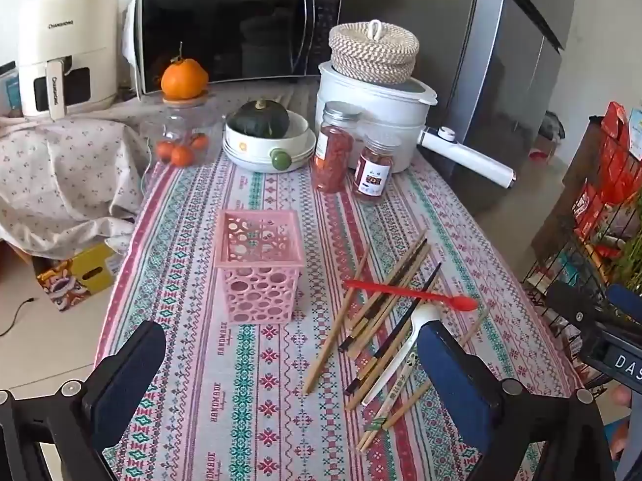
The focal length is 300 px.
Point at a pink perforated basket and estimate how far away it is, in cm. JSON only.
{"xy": [267, 283], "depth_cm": 26.8}
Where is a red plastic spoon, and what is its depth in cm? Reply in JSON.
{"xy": [461, 303], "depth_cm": 35.1}
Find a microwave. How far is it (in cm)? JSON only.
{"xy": [248, 24], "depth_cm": 50.2}
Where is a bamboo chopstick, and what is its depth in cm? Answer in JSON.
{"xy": [314, 372], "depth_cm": 27.1}
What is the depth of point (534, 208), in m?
1.253
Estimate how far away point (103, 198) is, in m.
0.569
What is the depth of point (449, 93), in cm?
59.3
